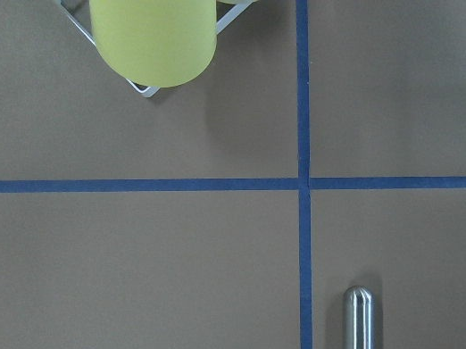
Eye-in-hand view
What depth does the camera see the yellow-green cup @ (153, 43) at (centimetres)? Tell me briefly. Roughly 23.1 cm.
